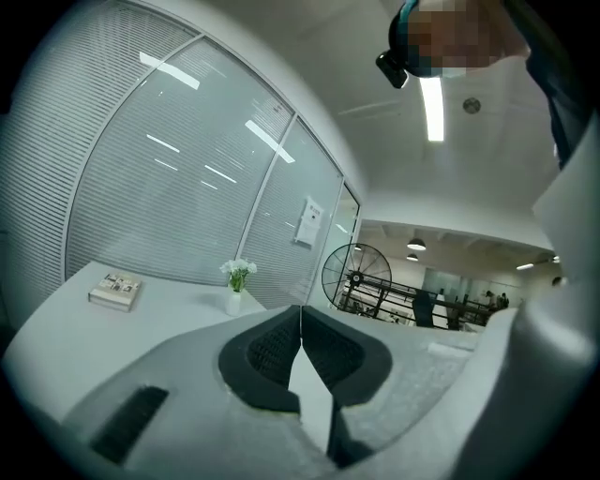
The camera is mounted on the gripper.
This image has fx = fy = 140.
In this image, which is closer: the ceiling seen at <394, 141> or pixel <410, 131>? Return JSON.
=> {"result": "pixel <410, 131>"}
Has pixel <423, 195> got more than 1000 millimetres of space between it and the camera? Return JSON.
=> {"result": true}
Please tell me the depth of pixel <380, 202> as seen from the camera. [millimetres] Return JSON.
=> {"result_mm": 2602}
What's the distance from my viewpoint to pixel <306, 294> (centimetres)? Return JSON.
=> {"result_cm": 173.4}
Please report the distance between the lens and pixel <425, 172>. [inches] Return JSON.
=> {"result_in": 83.0}
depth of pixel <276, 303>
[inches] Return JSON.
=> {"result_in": 53.7}
